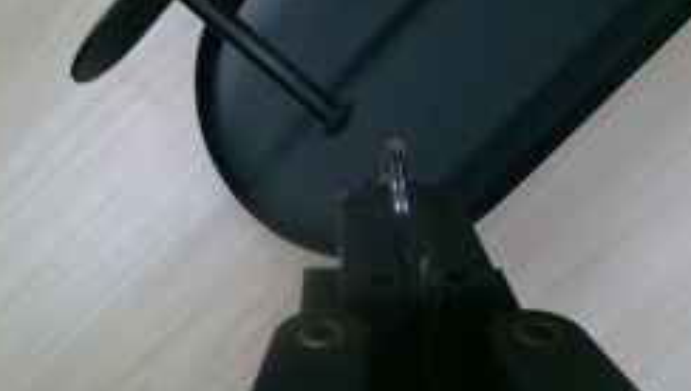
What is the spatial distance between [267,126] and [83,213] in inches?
3.90

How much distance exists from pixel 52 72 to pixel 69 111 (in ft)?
0.065

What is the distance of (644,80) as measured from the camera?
0.299 m

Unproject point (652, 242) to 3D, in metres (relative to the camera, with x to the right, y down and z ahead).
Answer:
(0.154, 0.024, 0.310)

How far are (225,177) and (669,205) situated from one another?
219mm

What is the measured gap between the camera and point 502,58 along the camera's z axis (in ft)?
0.965

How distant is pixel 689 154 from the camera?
1.001ft

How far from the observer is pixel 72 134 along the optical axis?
0.291 m

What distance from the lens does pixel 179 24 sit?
0.940 feet

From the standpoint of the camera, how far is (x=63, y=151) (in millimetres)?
291

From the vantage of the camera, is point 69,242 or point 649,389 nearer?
point 69,242

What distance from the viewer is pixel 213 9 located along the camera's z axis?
112 millimetres

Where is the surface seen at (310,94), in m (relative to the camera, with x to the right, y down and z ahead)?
(-0.007, -0.019, 0.115)

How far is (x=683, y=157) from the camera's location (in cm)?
30.5

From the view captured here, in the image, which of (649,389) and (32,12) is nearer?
(32,12)

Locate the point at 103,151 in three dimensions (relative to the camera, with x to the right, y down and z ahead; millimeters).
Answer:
(-116, -21, 292)

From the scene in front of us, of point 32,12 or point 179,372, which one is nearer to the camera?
point 32,12

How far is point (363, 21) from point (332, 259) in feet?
0.378

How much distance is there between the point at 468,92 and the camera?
11.64 inches

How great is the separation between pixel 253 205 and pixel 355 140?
0.058 meters

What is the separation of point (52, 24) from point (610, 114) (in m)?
0.269
